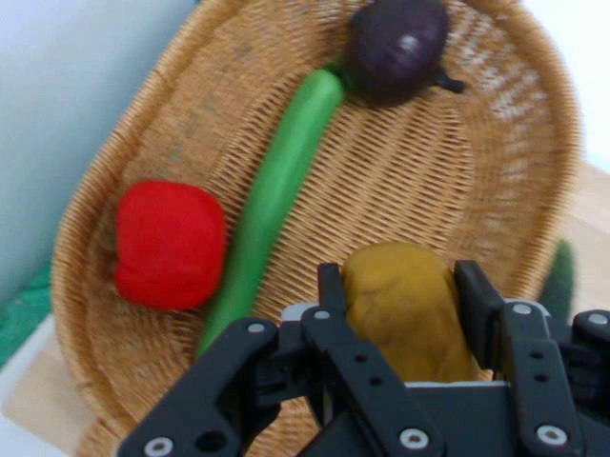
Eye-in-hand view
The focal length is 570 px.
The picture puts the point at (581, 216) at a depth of 41.6 cm.
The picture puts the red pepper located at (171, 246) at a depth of 32.4 cm.
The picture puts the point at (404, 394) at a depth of 10.4 cm.
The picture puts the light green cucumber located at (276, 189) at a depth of 37.9 cm.
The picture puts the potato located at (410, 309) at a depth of 17.2 cm.
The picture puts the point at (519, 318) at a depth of 14.1 cm.
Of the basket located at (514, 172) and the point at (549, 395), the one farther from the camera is the basket located at (514, 172).
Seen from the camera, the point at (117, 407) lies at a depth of 31.4 cm.
